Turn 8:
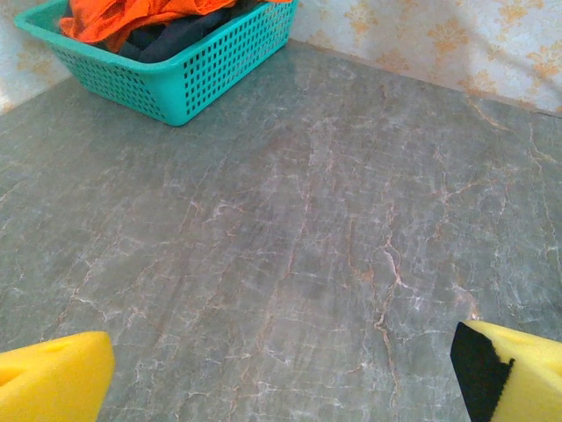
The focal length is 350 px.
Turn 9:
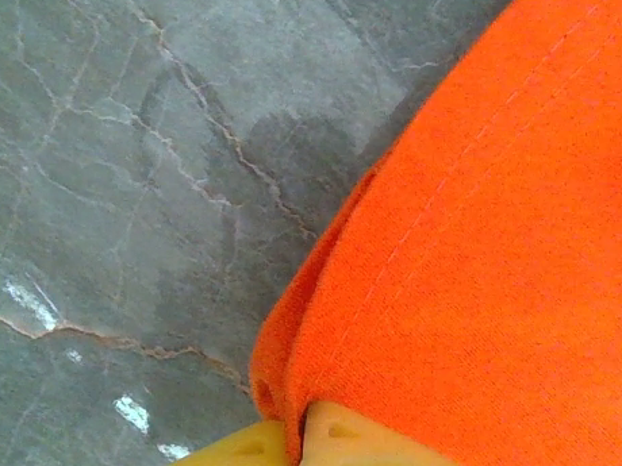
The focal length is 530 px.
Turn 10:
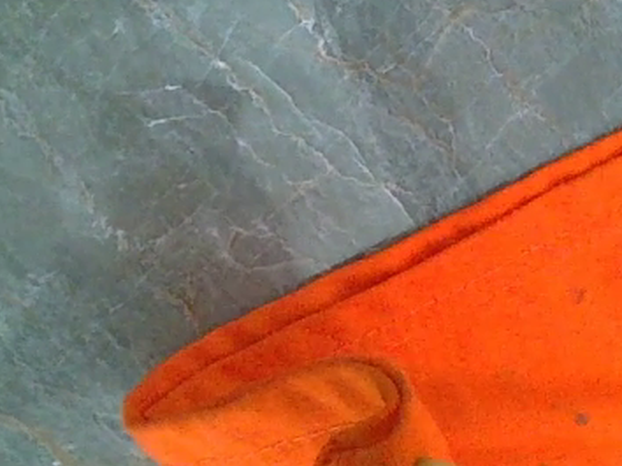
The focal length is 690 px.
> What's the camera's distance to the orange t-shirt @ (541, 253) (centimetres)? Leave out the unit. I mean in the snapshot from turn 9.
10.7
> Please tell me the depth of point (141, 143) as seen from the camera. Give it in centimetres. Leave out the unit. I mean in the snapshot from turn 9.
10.6
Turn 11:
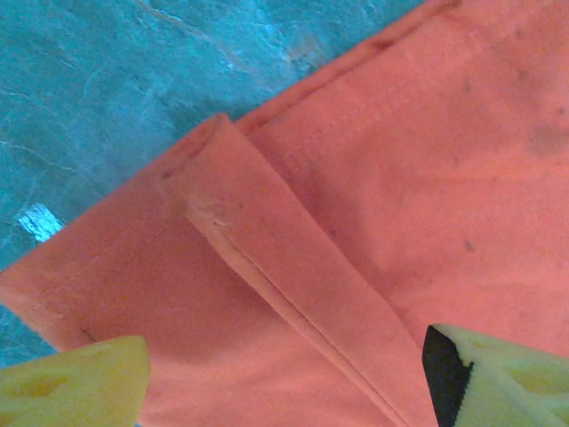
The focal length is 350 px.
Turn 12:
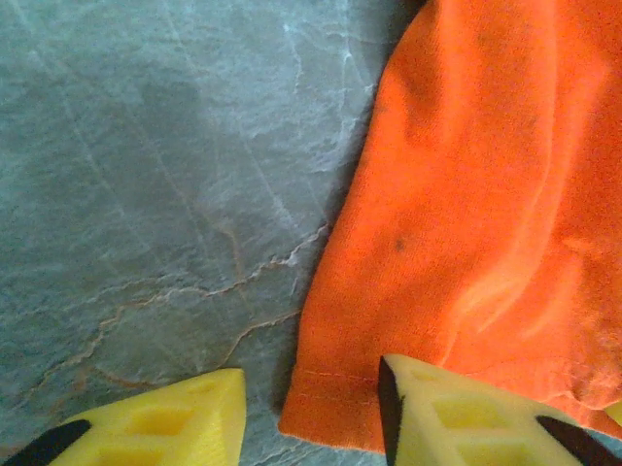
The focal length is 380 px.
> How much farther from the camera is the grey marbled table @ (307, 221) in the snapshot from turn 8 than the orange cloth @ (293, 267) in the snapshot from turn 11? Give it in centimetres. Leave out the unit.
24.0
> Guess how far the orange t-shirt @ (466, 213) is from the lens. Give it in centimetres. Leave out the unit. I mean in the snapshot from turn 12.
9.2
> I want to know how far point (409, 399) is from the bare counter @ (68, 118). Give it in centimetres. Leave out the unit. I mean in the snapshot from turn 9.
8.8
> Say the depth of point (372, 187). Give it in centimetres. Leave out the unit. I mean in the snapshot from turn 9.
10.1
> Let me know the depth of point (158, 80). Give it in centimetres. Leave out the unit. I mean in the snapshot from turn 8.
36.4
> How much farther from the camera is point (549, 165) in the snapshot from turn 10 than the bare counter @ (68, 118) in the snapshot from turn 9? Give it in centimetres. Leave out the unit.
6.3
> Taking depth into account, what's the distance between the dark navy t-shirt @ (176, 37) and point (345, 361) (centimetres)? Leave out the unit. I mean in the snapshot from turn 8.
36.6
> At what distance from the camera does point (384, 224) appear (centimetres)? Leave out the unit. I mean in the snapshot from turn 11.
12.7
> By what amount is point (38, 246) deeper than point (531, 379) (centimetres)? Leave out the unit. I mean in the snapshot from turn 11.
3.5
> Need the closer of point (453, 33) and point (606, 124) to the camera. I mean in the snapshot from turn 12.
point (453, 33)
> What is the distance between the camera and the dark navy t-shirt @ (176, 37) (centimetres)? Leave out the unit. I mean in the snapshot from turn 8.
37.8
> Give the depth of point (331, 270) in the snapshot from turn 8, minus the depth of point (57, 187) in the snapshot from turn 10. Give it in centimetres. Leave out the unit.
16.8
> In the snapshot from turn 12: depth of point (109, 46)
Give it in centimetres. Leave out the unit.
6.4
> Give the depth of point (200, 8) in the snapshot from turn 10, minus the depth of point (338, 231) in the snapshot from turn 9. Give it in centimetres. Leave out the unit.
4.5
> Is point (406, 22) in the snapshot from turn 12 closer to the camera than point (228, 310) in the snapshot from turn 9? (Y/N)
Y.
